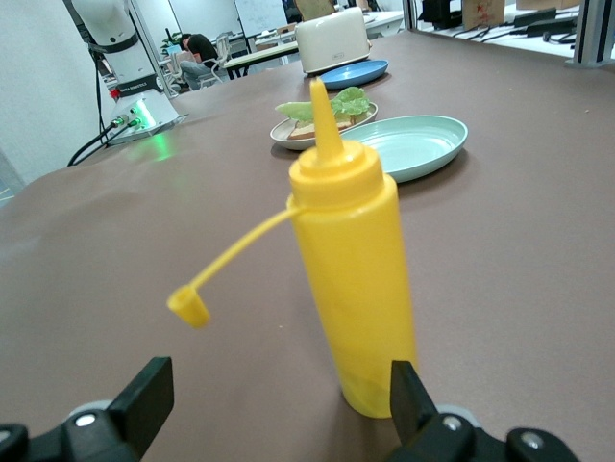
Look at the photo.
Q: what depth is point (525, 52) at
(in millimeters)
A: 824 millimeters.
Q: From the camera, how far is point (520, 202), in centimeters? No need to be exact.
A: 35 centimeters.
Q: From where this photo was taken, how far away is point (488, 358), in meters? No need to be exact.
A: 0.23 meters.
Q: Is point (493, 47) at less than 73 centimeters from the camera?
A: No.
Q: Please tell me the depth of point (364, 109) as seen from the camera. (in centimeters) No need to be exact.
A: 65 centimeters.
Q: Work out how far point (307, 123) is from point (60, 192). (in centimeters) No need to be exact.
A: 55 centimeters.
